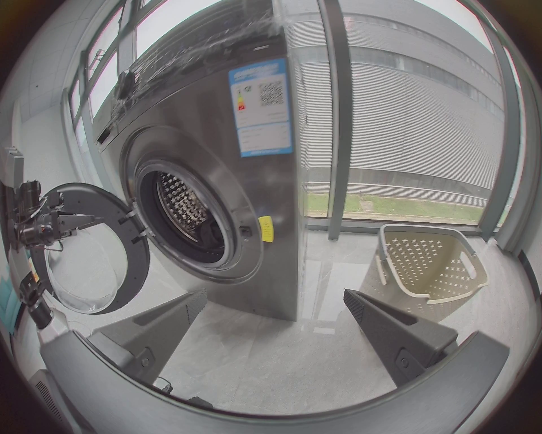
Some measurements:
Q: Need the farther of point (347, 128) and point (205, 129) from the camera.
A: point (347, 128)
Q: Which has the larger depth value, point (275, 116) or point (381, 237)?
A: Point (381, 237) is further.
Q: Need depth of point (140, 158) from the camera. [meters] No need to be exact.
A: It's 0.24 metres away.
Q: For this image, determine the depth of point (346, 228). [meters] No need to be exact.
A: Somewhere near 0.86 metres.
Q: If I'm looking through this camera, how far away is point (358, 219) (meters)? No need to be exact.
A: I'd say 0.86 metres.
